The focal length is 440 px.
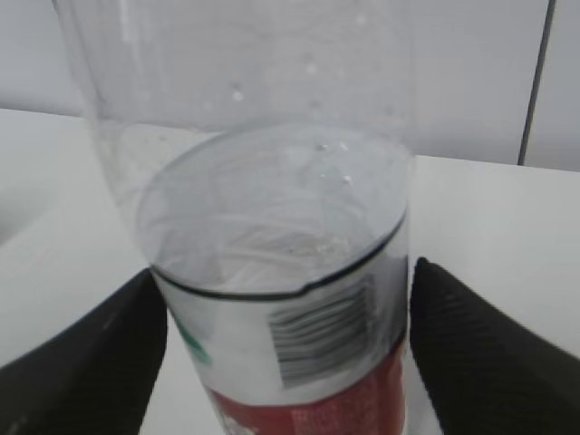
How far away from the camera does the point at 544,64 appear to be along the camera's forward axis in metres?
0.285

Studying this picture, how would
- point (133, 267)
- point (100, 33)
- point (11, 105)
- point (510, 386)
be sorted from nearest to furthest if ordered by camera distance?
point (510, 386) < point (133, 267) < point (100, 33) < point (11, 105)

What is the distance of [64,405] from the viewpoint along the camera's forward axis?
0.067 m

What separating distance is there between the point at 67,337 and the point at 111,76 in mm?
398

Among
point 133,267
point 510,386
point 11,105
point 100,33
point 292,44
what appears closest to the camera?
point 510,386

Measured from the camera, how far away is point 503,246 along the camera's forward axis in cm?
24.8

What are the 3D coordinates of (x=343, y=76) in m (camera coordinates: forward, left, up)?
(0.342, -0.040, 0.096)

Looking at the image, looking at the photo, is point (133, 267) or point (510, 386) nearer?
point (510, 386)

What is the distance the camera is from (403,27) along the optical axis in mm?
304

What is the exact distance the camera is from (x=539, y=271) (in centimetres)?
23.1

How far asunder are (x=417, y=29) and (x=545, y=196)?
136 millimetres

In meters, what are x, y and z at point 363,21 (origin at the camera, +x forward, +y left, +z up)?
(0.312, -0.050, 0.126)

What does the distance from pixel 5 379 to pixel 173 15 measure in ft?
1.149

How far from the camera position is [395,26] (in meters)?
0.306

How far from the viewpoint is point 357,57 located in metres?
0.329

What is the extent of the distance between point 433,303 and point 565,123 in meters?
0.260

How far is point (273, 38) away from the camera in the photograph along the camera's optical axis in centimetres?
34.5

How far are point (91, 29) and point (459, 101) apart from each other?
0.333 metres

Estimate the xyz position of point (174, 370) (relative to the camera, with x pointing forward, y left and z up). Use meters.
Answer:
(0.215, 0.057, -0.081)

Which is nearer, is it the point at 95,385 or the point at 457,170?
the point at 95,385

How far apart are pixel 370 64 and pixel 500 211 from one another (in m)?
0.139

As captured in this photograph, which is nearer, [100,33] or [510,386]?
[510,386]

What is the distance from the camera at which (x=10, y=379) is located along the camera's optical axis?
6.9 cm
